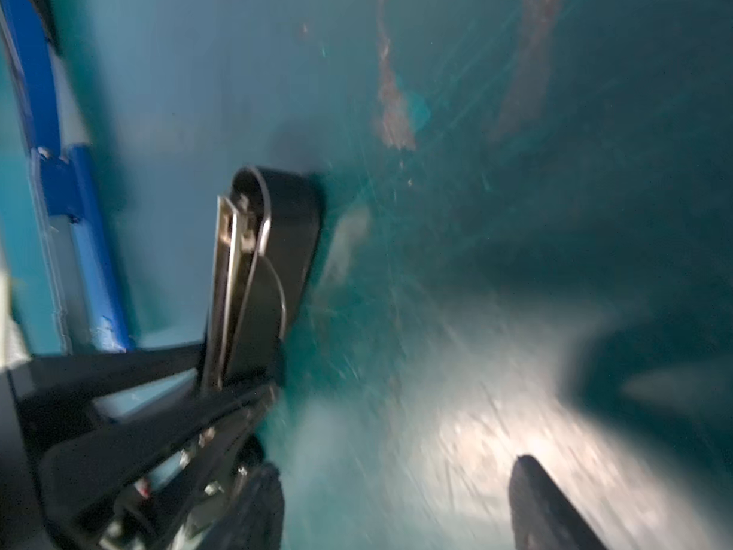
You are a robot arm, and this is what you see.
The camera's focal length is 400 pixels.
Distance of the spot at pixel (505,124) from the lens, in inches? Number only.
4.0
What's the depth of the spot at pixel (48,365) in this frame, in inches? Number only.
5.7
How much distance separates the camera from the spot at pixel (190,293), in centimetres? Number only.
23.3
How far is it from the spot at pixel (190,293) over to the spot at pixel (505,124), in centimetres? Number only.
19.4
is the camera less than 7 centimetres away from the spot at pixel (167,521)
No.
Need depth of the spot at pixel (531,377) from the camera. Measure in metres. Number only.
0.110
